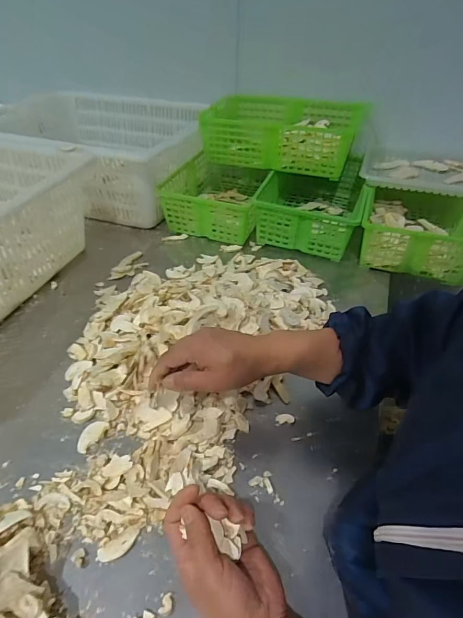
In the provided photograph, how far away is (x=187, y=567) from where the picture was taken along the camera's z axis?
332mm

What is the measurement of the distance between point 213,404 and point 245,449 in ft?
0.240

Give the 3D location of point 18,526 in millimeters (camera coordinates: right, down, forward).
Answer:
(-222, 227, 387)

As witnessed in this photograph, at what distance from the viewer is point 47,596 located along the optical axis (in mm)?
341

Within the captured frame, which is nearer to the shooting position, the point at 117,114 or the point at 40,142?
the point at 40,142

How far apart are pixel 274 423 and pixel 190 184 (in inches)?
26.20

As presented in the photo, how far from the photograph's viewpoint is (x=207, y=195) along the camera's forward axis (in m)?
0.969

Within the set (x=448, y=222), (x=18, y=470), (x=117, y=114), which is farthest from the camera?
(x=117, y=114)

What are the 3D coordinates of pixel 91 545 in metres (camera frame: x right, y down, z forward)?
(-0.147, 0.247, 0.387)

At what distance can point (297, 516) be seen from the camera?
1.355 feet

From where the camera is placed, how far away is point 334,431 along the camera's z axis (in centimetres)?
48.8

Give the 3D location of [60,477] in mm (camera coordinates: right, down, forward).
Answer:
(-201, 198, 436)

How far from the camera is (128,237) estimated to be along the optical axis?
856 millimetres

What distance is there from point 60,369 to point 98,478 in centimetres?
20.2

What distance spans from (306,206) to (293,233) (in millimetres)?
188

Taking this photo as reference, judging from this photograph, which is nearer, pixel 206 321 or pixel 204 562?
pixel 204 562

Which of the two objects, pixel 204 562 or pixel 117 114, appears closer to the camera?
pixel 204 562

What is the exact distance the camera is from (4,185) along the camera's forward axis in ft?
2.637

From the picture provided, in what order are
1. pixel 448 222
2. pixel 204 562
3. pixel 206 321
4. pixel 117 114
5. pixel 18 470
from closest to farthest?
pixel 204 562 < pixel 18 470 < pixel 206 321 < pixel 448 222 < pixel 117 114

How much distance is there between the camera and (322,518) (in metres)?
0.413

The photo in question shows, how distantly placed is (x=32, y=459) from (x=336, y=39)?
836mm

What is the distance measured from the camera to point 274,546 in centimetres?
39.0

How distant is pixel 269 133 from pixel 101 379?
61.4 centimetres
